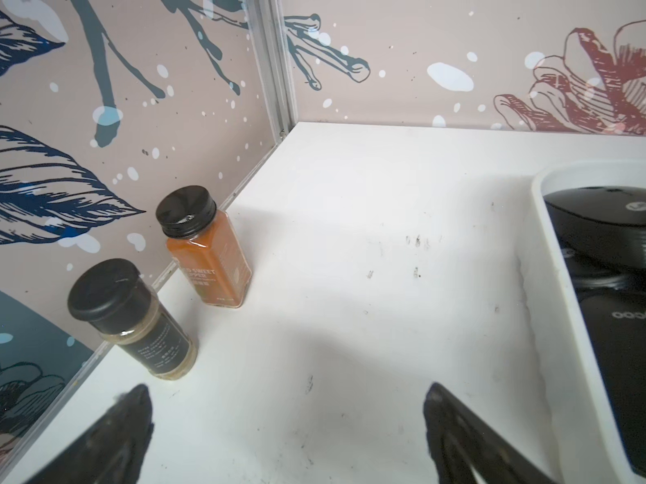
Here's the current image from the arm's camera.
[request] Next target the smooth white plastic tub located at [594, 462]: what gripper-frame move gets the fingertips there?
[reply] right 131 mm, down 44 mm, forward 2 mm
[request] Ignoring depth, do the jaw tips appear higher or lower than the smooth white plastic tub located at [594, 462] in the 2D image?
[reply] higher
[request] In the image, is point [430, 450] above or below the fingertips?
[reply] below
